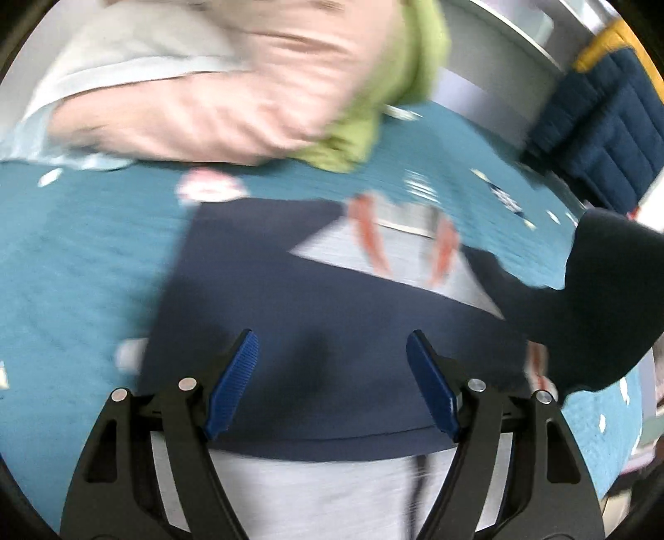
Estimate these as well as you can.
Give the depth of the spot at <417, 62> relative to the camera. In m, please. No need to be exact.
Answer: 0.26
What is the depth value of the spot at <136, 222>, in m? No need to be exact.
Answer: 0.21
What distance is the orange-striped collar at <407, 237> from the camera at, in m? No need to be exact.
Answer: 0.27
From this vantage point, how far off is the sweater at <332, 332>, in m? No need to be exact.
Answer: 0.20
